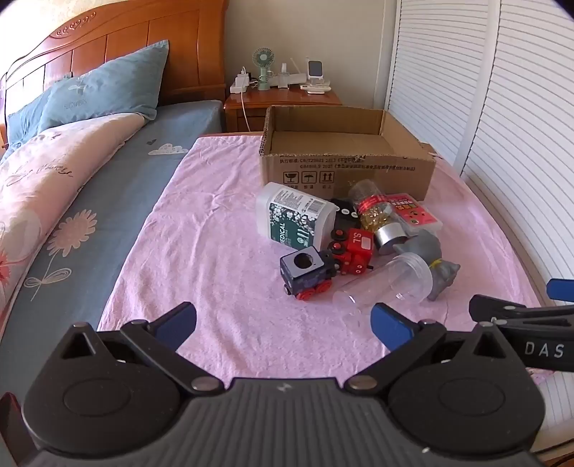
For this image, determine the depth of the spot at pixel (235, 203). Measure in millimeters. 380
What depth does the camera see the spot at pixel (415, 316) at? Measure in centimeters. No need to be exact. 24
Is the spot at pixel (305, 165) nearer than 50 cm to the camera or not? Yes.
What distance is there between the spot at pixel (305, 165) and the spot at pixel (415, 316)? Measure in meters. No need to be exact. 0.22
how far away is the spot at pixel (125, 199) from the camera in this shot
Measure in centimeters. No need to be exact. 53
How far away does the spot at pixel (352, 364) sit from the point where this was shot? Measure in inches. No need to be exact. 8
